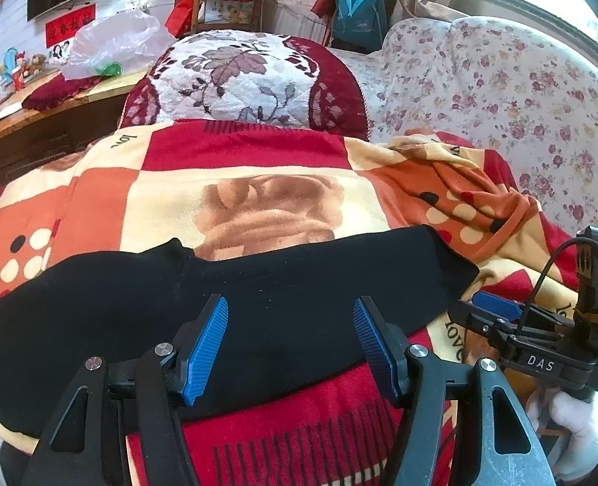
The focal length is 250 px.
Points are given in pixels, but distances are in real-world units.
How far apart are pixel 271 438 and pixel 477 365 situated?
0.510 ft

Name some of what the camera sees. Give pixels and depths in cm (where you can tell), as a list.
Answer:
- plastic bag (112, 45)
- black pants (272, 314): 19.3 cm

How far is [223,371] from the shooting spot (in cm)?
16.1

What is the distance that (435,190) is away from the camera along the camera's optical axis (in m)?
0.352

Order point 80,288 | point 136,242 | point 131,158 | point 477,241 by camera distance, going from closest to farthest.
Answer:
point 80,288 → point 136,242 → point 131,158 → point 477,241

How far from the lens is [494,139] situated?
1.117 feet

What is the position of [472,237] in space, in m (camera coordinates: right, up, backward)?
(0.253, 0.007, -0.307)

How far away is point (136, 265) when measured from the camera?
0.567ft

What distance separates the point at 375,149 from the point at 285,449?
0.438 metres

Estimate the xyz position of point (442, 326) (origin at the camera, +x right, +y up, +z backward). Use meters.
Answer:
(0.173, -0.100, -0.259)

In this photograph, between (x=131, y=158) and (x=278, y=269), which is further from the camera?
(x=131, y=158)

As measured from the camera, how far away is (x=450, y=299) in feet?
0.838

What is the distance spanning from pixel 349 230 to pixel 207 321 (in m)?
0.229

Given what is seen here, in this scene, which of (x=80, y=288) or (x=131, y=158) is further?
(x=131, y=158)

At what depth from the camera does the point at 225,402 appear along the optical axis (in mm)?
149

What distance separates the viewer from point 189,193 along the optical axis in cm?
25.5

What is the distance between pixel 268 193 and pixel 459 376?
0.259 metres

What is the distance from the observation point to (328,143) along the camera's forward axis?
402 millimetres
